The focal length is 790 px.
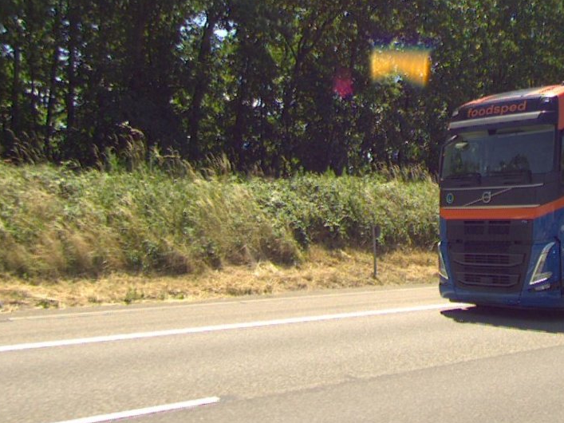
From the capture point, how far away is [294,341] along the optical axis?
9.61 metres

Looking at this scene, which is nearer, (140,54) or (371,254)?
(371,254)

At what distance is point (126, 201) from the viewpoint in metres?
17.1

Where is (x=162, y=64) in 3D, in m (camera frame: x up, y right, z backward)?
(5.30, -4.43, -30.06)

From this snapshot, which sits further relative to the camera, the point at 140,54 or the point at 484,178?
the point at 140,54

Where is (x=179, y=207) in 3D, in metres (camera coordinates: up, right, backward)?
(0.08, -2.21, -17.44)

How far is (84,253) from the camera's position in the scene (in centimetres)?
1531

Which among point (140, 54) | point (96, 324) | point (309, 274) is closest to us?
point (96, 324)

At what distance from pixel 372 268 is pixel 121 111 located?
38.1 feet

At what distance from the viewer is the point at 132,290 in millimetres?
14653

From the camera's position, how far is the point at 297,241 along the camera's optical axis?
18430mm

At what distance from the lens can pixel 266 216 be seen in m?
18.3

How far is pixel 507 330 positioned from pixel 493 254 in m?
2.60

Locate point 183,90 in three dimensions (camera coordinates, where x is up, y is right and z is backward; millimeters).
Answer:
(4838, -4059, -33370)

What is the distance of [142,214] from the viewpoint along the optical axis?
16.8m

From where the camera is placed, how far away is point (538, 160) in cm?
1415

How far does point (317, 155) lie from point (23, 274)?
25.4m

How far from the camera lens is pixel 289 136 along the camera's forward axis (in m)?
37.6

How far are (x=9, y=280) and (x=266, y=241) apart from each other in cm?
595

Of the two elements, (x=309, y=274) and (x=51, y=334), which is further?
(x=309, y=274)

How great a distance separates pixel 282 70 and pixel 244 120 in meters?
3.44

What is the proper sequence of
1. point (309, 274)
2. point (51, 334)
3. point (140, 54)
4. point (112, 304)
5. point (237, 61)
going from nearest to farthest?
point (51, 334) < point (112, 304) < point (309, 274) < point (140, 54) < point (237, 61)

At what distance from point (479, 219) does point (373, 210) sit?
8.06 meters
